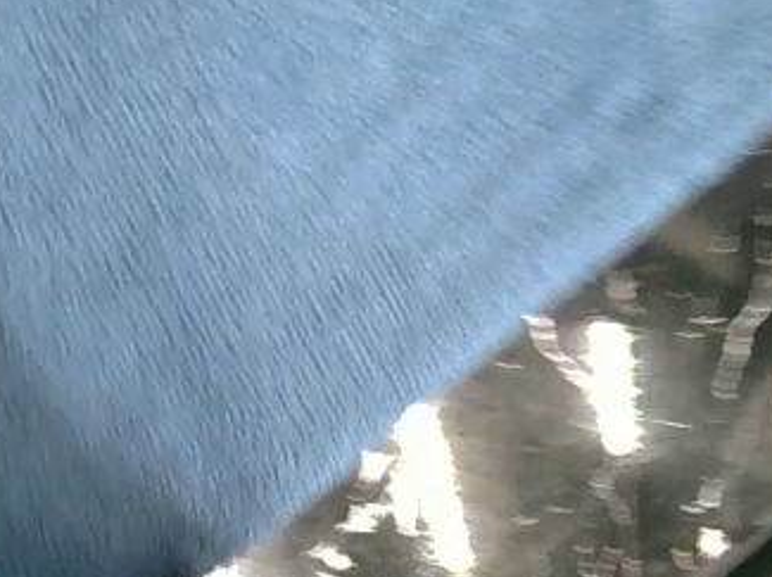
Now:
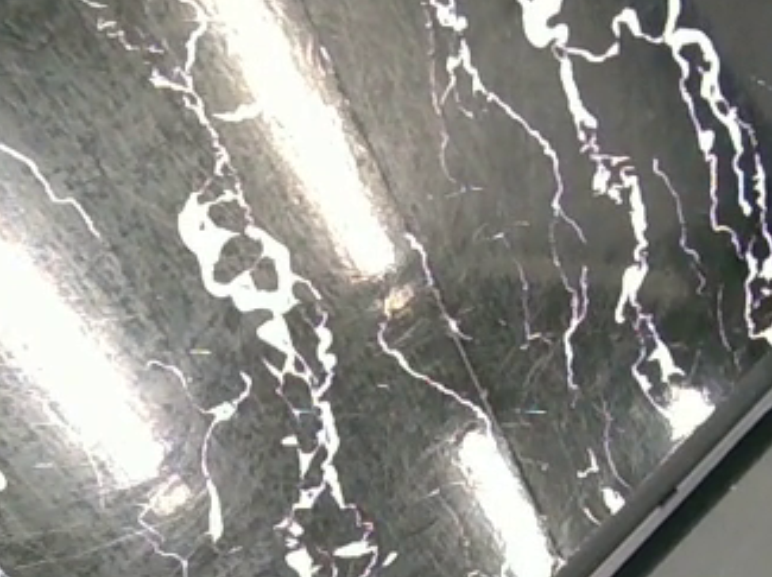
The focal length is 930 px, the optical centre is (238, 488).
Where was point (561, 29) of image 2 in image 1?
out of view
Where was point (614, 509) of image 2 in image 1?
[707, 557]
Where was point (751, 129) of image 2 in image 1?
out of view
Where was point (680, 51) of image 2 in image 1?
out of view
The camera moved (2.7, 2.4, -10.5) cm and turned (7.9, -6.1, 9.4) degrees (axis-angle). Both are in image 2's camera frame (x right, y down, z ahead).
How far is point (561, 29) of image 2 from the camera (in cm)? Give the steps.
Match in image 1: out of view, so can't triangulate
Estimated depth ≈ 28.7 cm
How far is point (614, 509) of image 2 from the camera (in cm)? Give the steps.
Match in image 1: (707, 557)
Lens distortion: small
With the camera's turn undone = (707, 557) rotated by (-7.9, 6.1, -9.4) degrees = (863, 603)
Disparity in x = 863 − 614 = 249 px
Pixels from centre = 863 − 238 = 625 px
Depth = (focal length × move right − pixels from centre × move ahead) ÷ disparity = (930 × 2.7 − 625 × (-10.5)) ÷ 249 = (2511 − (-6562.5)) ÷ 249 = 9073.5 ÷ 249 = 36.4 cm
